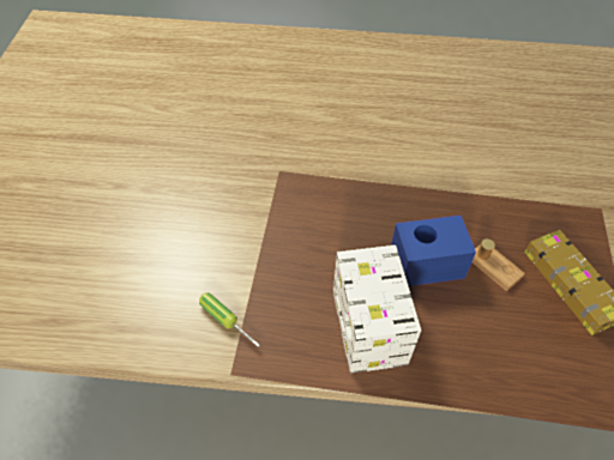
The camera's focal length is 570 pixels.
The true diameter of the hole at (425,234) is 0.032 meters.
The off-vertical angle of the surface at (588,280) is 90 deg.
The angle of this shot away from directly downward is 37 deg.
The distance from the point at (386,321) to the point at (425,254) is 0.137 meters.
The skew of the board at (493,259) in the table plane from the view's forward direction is 40 deg.
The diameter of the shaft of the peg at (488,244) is 0.018 meters.
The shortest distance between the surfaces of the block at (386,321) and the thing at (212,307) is 0.109 meters.
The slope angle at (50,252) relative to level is 0 deg.
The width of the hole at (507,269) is 0.018 meters.
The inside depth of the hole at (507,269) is 0.004 meters.
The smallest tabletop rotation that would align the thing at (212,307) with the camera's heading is 49 deg.
